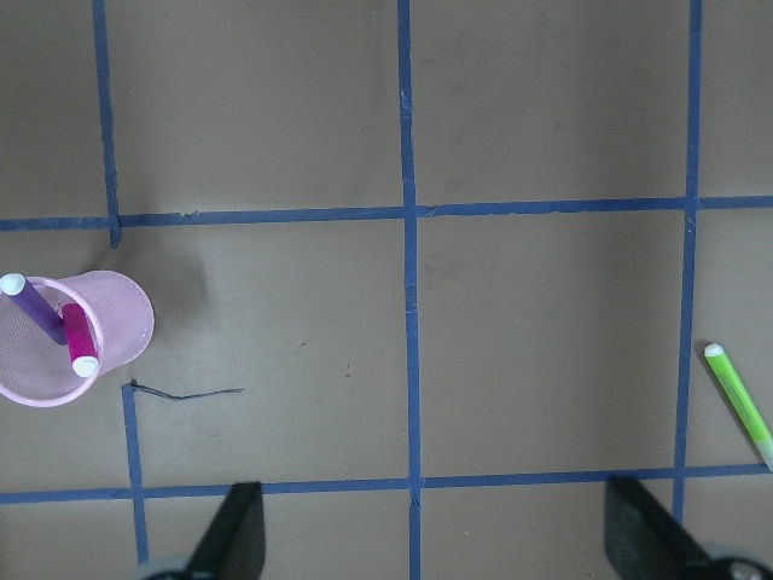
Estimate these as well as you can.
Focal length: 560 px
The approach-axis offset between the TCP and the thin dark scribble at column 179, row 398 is 31.9 cm.
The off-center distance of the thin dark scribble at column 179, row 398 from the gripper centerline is 19.4 cm to the left.
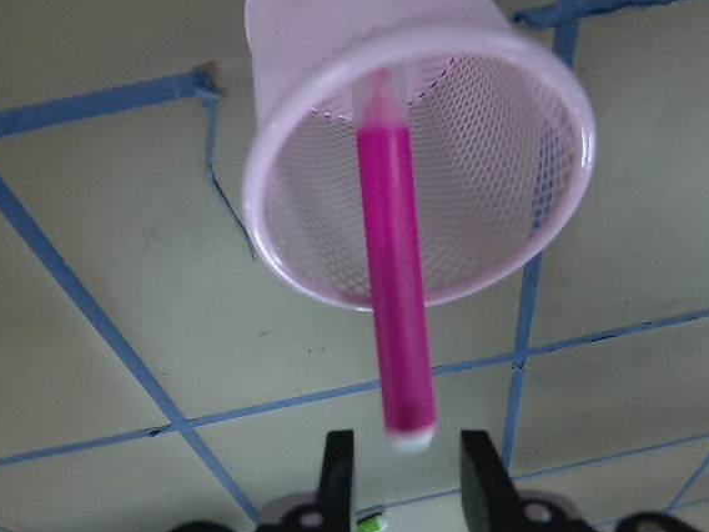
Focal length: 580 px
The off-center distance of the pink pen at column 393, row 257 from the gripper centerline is 0.5 cm to the left.
